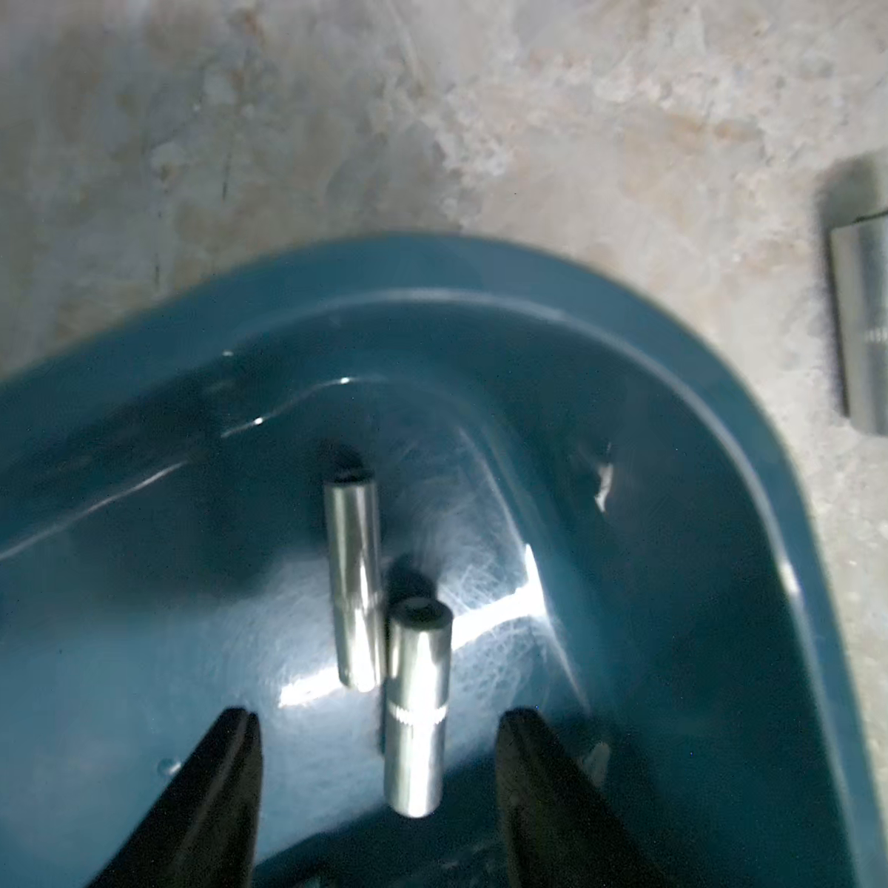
1. How much is the width of the silver cylindrical metal socket at (x=419, y=618) (millimetres)?
The physical width of the silver cylindrical metal socket at (x=419, y=618) comes out to 15 millimetres.
2. How far from the camera would you say the silver cylindrical metal socket at (x=419, y=618) is (millimetres)?
From where the picture was taken, the silver cylindrical metal socket at (x=419, y=618) is about 119 millimetres away.
3. how long is the silver cylindrical metal socket at (x=419, y=618)
I need it in millimetres.
Measured along its longest side, the silver cylindrical metal socket at (x=419, y=618) is about 57 millimetres.
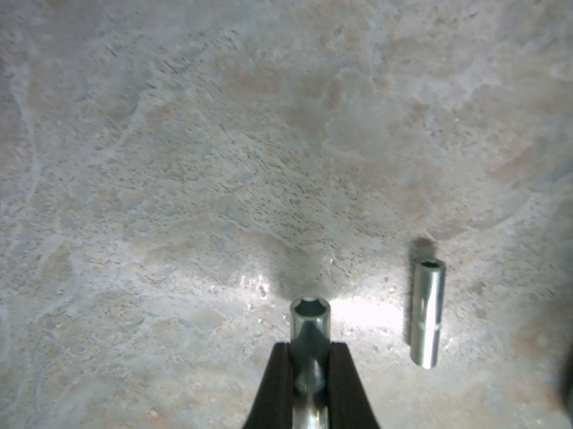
4. How far from the camera would you say the stubby chrome socket at (x=430, y=269) is (millimetres)?
From where the picture was taken, the stubby chrome socket at (x=430, y=269) is about 98 millimetres away.
5. how long is the stubby chrome socket at (x=430, y=269)
I need it in millimetres.
Measured along its longest side, the stubby chrome socket at (x=430, y=269) is about 47 millimetres.
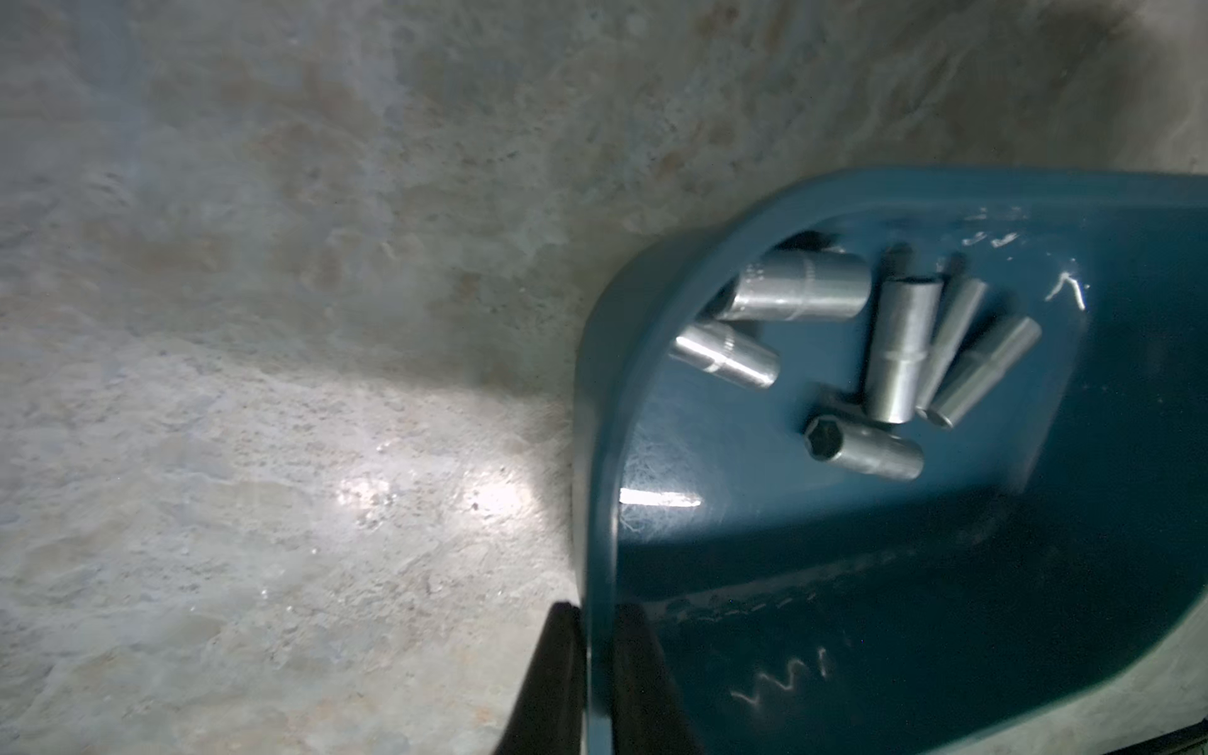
6. How far from the camera would you say the stubby chrome socket at (x=723, y=352) is (millimetres)?
From where the picture was taken, the stubby chrome socket at (x=723, y=352) is about 124 millimetres away.
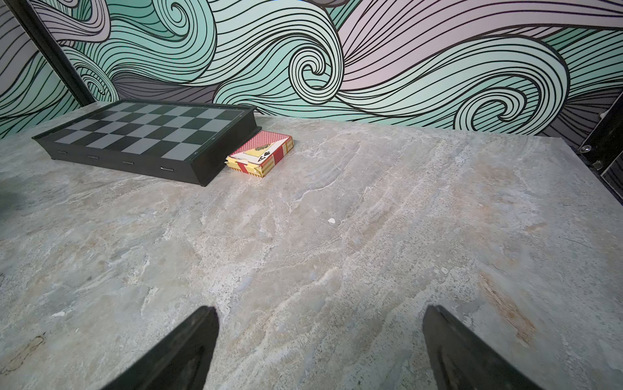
7. How far from the camera would you say the box at (x=262, y=152) is (millimetres)?
From where the picture was taken, the box at (x=262, y=152) is about 337 millimetres away.
